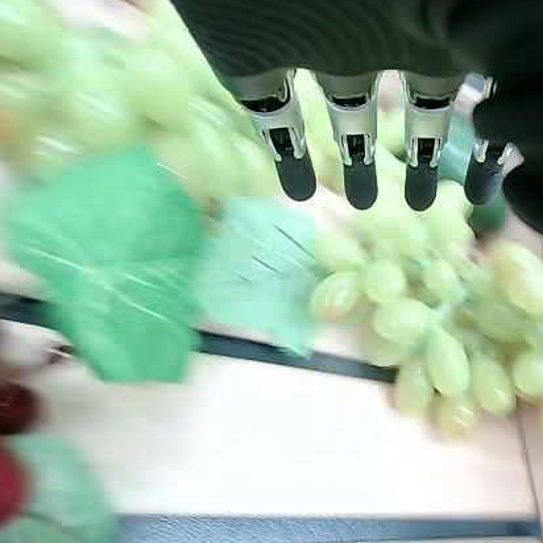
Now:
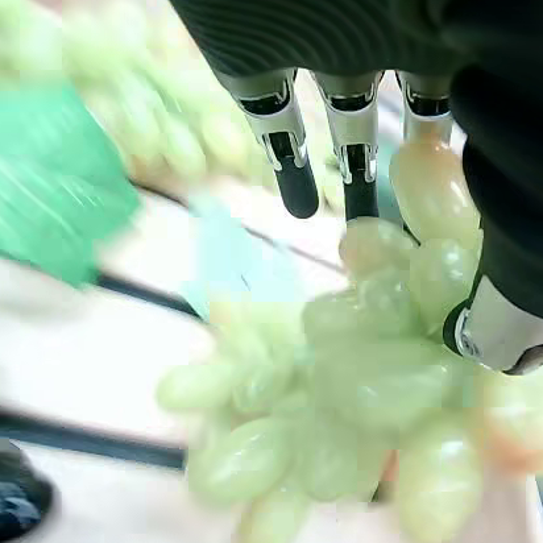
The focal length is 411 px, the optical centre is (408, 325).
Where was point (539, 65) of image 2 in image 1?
on the gripper
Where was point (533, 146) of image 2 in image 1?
on the gripper
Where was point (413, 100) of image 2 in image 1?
on the gripper
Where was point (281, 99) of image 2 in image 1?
on the gripper
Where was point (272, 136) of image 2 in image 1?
on the gripper
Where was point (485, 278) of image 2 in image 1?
on the gripper
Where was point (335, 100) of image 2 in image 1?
on the gripper
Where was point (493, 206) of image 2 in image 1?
on the gripper
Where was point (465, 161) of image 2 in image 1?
on the gripper
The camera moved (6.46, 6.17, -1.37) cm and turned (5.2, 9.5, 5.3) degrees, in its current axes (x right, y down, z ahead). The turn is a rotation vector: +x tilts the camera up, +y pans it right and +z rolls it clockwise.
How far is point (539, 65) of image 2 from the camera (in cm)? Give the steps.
Same point in image 1: it moves with the camera, so can't triangulate
Depth by eye ≈ 4.7 cm
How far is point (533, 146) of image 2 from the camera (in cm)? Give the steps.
Same point in image 1: it moves with the camera, so can't triangulate
Depth by eye ≈ 5.3 cm
